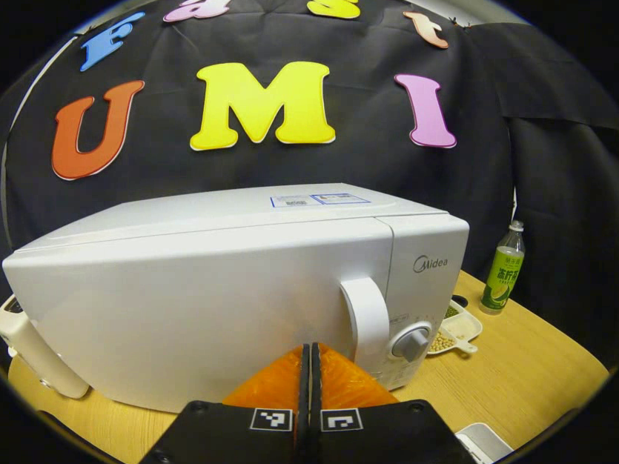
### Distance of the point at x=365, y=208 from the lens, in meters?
0.176 meters.

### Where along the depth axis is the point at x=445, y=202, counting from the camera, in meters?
0.618 meters.

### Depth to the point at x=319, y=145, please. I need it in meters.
0.543 meters.

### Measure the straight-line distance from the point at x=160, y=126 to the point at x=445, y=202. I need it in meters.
0.802 meters.

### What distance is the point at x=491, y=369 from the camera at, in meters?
0.214 meters.

